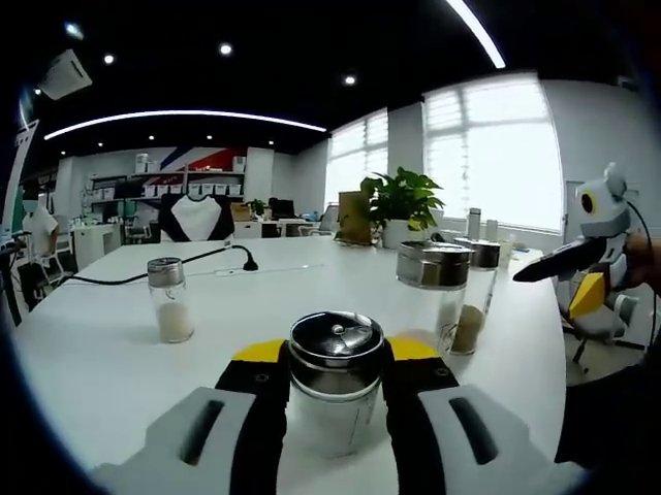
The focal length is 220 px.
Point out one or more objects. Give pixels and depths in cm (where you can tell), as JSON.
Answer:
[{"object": "black cable", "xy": [130, 279]}, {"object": "glass seasoning bottle", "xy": [336, 387]}, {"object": "potted plant", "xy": [398, 206], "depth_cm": 87.9}, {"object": "office chair", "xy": [599, 326]}, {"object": "white table", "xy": [258, 289], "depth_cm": 37.1}]

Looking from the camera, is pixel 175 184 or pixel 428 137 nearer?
pixel 428 137

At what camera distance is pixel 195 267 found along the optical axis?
0.46 m

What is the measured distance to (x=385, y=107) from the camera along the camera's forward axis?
2.90 metres

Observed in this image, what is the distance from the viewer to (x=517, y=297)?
0.33m

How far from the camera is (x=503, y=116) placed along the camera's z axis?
151.1 centimetres

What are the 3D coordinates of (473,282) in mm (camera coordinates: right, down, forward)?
(128, 35, 174)

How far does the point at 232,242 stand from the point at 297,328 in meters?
0.91

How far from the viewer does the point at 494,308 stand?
293 millimetres

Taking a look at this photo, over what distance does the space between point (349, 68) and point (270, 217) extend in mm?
2435

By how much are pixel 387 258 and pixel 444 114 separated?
249.6cm

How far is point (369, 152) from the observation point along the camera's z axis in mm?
3354

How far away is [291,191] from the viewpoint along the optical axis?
18.011ft

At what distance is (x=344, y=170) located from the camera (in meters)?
3.92

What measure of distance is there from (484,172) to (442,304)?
2.44 metres

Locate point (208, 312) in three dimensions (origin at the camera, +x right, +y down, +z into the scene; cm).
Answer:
(-18.3, 9.6, 25.5)

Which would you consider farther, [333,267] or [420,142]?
[420,142]

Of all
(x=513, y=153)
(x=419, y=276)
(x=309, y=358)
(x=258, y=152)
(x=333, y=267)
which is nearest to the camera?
(x=309, y=358)
